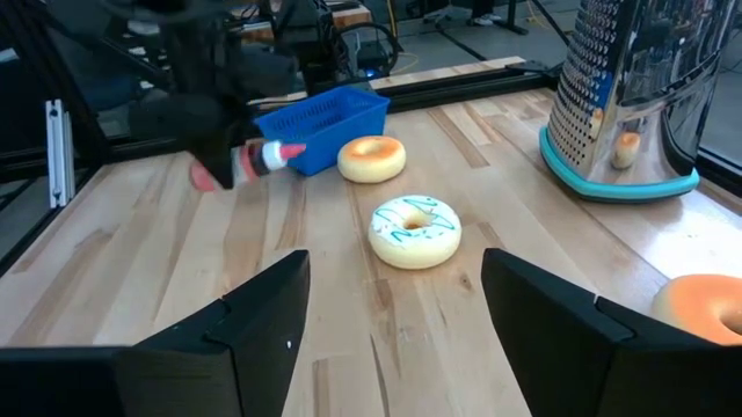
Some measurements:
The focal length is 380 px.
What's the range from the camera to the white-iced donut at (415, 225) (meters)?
roughly 0.343 m
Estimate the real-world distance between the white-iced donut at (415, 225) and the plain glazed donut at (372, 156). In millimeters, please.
roughly 125 mm
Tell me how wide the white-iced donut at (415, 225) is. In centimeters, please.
roughly 7.8 cm
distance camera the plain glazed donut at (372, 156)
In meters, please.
roughly 0.436 m
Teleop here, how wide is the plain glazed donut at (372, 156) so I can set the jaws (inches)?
roughly 3.1 in
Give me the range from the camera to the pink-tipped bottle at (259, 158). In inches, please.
roughly 14.6 in
